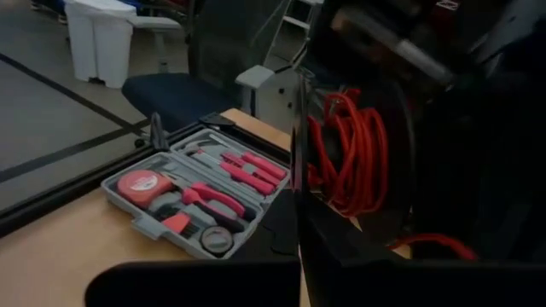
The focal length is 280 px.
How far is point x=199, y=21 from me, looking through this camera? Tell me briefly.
Depth: 141.0 cm.
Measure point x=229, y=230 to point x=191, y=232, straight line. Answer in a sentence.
That's roughly 5.1 cm.
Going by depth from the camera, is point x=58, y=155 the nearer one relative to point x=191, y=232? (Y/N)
N
